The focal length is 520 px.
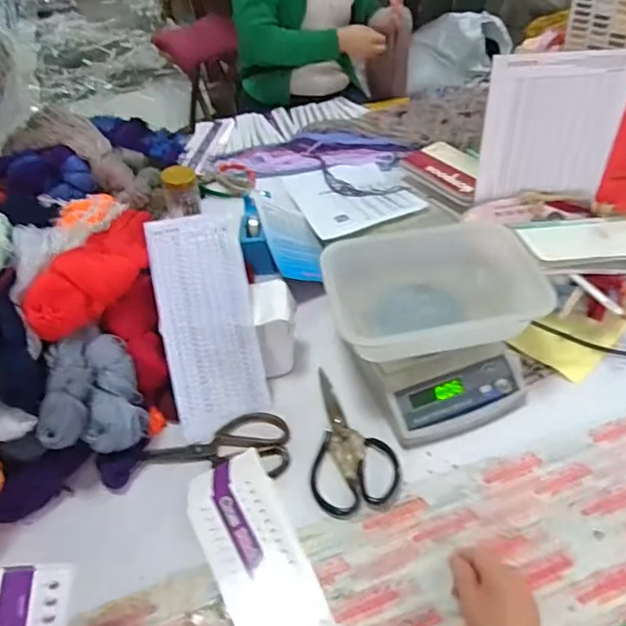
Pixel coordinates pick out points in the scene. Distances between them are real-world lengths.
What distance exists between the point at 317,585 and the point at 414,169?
0.854m

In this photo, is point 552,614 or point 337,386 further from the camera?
point 337,386

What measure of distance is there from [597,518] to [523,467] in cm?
9.7

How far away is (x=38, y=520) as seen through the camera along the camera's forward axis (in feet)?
2.100

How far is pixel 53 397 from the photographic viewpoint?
0.609 metres

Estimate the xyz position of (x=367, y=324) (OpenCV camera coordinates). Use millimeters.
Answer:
(74, 15, 691)

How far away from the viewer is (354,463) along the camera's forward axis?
2.135 ft

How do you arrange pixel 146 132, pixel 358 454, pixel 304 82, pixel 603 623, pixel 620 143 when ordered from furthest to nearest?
pixel 304 82
pixel 146 132
pixel 620 143
pixel 358 454
pixel 603 623

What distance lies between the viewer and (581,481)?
61.2 cm

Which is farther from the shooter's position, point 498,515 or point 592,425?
point 592,425

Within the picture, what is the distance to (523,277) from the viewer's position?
2.327ft

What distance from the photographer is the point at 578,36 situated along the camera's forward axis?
3.657 ft

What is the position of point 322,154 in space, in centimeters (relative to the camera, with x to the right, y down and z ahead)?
(2.4, -36.2, 120.2)

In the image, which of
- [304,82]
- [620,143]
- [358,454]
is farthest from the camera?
[304,82]

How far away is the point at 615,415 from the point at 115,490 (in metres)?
0.658

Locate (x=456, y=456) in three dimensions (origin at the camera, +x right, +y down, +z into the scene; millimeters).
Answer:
(185, 183, 651)

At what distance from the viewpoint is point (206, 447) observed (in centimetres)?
69.6

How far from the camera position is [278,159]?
1.200 meters

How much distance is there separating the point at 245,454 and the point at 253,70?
3.856 feet

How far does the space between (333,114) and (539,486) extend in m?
1.097

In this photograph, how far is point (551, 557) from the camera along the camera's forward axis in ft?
1.830

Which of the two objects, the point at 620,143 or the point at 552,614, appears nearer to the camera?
the point at 552,614

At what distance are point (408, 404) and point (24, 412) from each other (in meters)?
0.449
